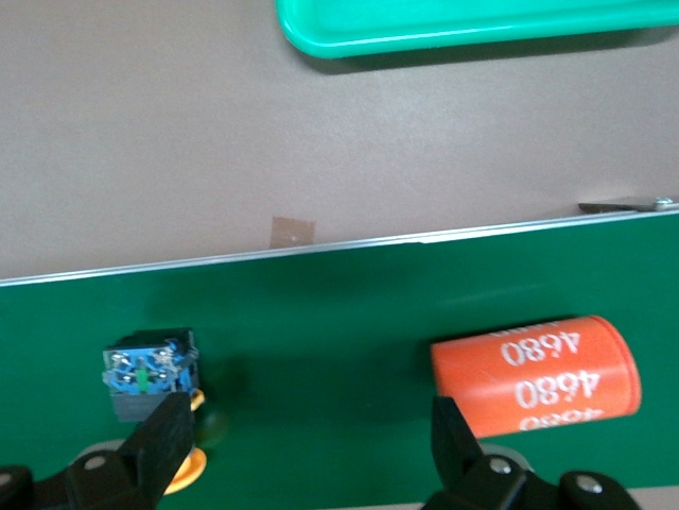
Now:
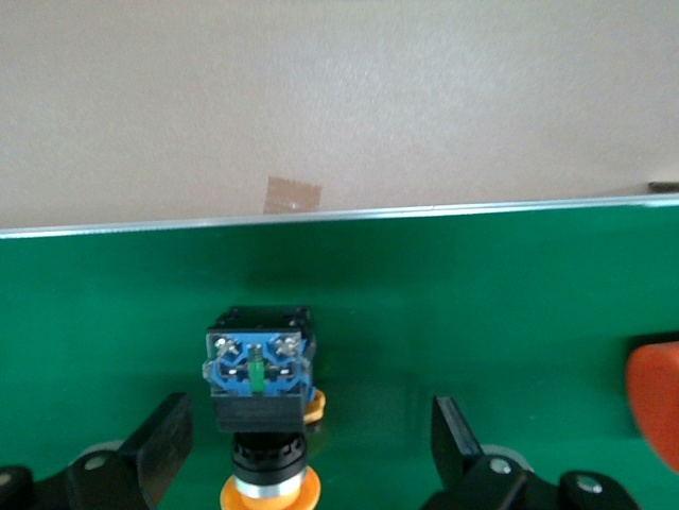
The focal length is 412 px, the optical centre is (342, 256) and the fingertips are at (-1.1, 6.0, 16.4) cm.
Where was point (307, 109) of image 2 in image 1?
[300, 163]
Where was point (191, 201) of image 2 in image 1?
[211, 239]
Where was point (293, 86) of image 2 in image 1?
[288, 145]
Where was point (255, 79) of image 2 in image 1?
[258, 141]
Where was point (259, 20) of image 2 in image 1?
[259, 98]
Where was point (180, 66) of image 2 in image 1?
[200, 135]
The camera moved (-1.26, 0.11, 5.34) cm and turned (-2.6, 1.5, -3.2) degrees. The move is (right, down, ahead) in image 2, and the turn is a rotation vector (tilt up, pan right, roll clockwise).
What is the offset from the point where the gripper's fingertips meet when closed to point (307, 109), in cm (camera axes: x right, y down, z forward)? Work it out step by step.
Same point in image 1: (300, 163)
Lens distortion: small
Without the rotation = (300, 163) rotated by (2.6, -1.5, 3.2) degrees = (294, 140)
Shift in y = 140 - 109 = 31 px
Pixels from centre = 140 - 256 = -116 px
Depth = (focal length * move down - pixels from centre * move ahead) / shift = (412 * 0.11 - (-116) * 5.34) / 31 = (45.32 - (-619.44)) / 31 = 664.76 / 31 = 21.4 cm
Right of the camera = (x - centre x) * depth / focal length = (307 - 342) * 21.4 / 412 = -1.8 cm
Down from the camera = (y - centre y) * depth / focal length = (109 - 256) * 21.4 / 412 = -7.6 cm
From the fingertips = (right, down, depth) - fingertips = (-1.8, -7.6, 21.4) - (-1.1, 6.0, 16.4) = (-0.7, -13.6, 5.0) cm
Between the fingers? no
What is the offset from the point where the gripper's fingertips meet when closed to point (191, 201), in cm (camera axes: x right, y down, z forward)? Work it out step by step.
Same point in image 1: (211, 239)
Lens distortion: small, but there's too little parallax to triangulate reliably
Estimated depth ≈ 22.5 cm
Right of the camera = (x - centre x) * depth / focal length = (191 - 342) * 22.5 / 412 = -8.2 cm
Down from the camera = (y - centre y) * depth / focal length = (201 - 256) * 22.5 / 412 = -3.0 cm
From the fingertips = (right, down, depth) - fingertips = (-8.2, -3.0, 22.5) - (-1.1, 6.0, 16.4) = (-7.1, -9.0, 6.1) cm
Between the fingers? no
